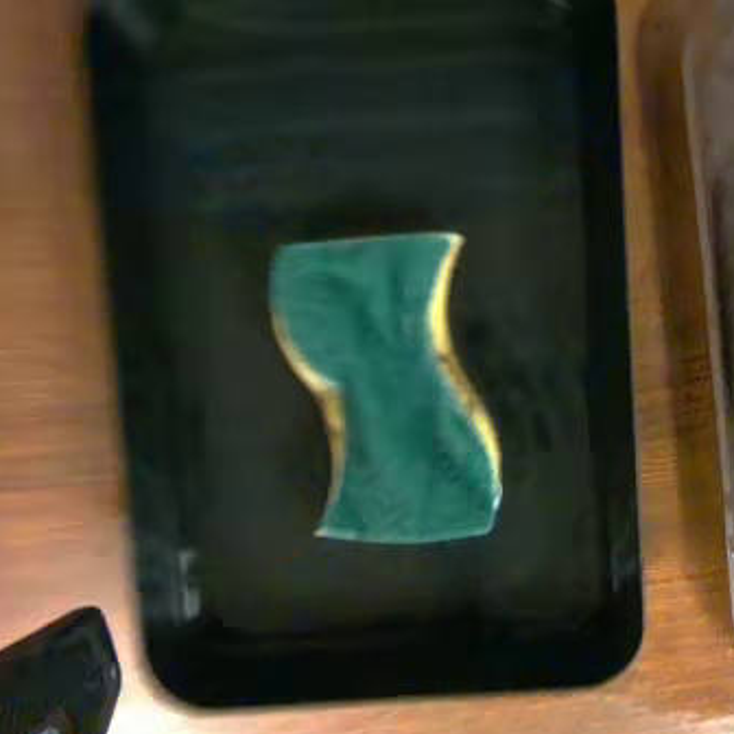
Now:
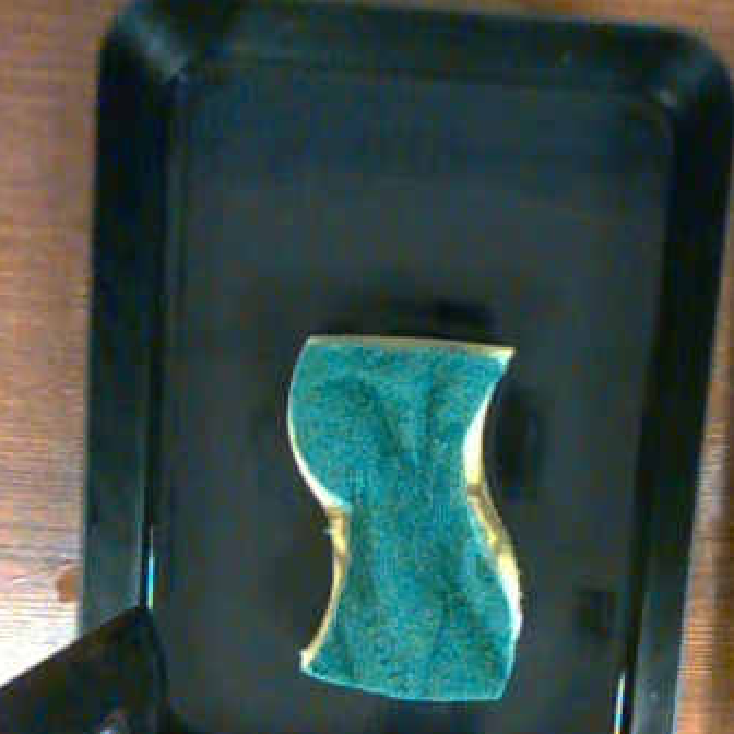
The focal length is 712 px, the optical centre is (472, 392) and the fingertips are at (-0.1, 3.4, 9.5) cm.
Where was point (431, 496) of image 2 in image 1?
[406, 365]
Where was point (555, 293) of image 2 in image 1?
[484, 181]
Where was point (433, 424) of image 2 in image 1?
[399, 302]
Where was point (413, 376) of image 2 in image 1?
[375, 263]
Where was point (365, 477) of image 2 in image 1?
[347, 355]
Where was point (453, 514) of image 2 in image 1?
[426, 378]
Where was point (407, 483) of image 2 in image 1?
[383, 356]
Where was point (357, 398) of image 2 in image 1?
[330, 288]
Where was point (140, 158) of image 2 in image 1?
[123, 118]
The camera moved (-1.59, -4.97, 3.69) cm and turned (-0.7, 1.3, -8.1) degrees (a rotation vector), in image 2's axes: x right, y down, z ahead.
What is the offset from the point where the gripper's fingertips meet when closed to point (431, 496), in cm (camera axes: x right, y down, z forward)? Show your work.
Match in image 1: (406, 365)
Lens distortion: small
Without the rotation = (406, 365) rotated by (0.7, -1.3, 8.1) degrees = (395, 346)
Shift in y = 346 - 496 = -150 px
Pixels from centre = 346 - 392 = -46 px
Depth = (focal length * move down - pixels from centre * move ahead) / shift = (712 * (-4.97) - (-46) * 3.69) / (-150) = (-3538.64 - (-169.74)) / (-150) = -3368.9 / (-150) = 22.5 cm
Right of the camera = (x - centre x) * depth / focal length = (431 - 472) * 22.5 / 712 = -1.3 cm
Down from the camera = (y - centre y) * depth / focal length = (496 - 392) * 22.5 / 712 = 3.3 cm
Offset = (right, down, depth) - fingertips = (-1.3, 3.3, 22.5) - (-0.1, 3.4, 9.5) = (-1.2, -0.1, 13.0) cm
Would closing now pinch that exact spot? no
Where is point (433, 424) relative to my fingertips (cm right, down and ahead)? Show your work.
Match in image 1: (399, 302)
Lens distortion: small
Without the rotation = (399, 302) rotated by (0.7, -1.3, 8.1) degrees = (397, 282)
Shift in y = 282 - 424 = -142 px
Pixels from centre = 282 - 392 = -110 px
Depth = (focal length * move down - pixels from centre * move ahead) / shift = (712 * (-4.97) - (-110) * 3.69) / (-142) = (-3538.64 - (-405.9)) / (-142) = -3132.74 / (-142) = 22.1 cm
Right of the camera = (x - centre x) * depth / focal length = (433 - 472) * 22.1 / 712 = -1.2 cm
Down from the camera = (y - centre y) * depth / focal length = (424 - 392) * 22.1 / 712 = 1.0 cm
Offset = (right, down, depth) - fingertips = (-1.2, 1.0, 22.1) - (-0.1, 3.4, 9.5) = (-1.1, -2.4, 12.6) cm
Would closing now pinch that exact spot? no
